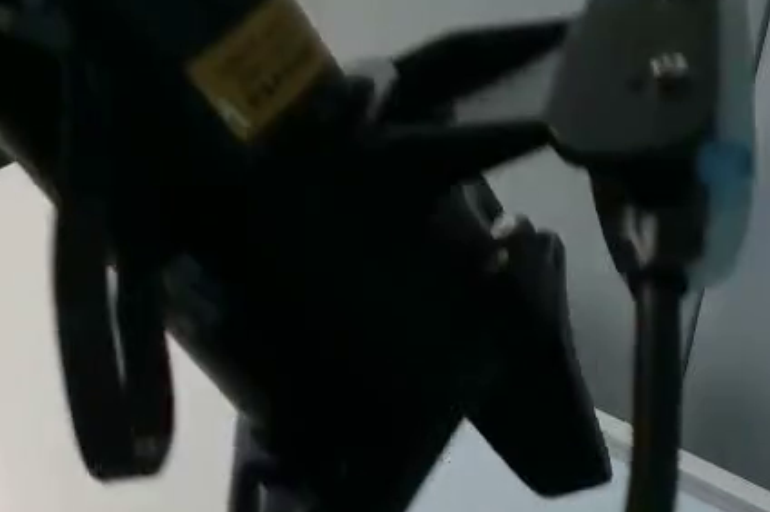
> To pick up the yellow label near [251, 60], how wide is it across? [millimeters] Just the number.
15
